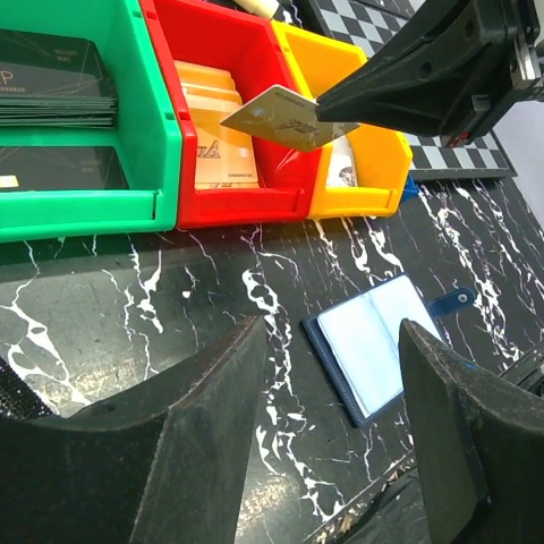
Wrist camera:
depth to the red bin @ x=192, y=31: 371 mm
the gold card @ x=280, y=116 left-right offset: 34 mm left
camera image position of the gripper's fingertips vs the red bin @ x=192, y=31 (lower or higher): lower
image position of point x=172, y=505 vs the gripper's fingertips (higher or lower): lower
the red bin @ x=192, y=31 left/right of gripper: left
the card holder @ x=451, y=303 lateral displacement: 125 mm right
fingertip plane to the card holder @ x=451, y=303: 201 mm
